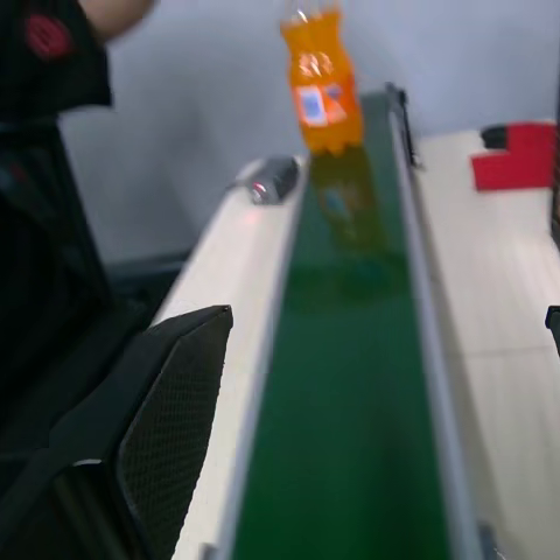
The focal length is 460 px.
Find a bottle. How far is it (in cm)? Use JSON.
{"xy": [320, 81], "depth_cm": 44.5}
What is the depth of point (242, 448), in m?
0.200
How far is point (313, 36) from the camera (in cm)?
43.3
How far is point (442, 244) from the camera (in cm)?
41.7
